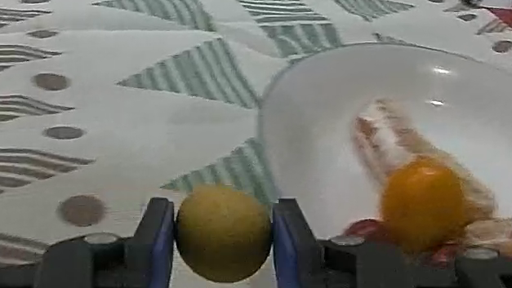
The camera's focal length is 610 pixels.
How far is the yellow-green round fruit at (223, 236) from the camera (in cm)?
14.6
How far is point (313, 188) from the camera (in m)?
0.257
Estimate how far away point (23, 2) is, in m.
0.371
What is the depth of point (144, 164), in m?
0.262
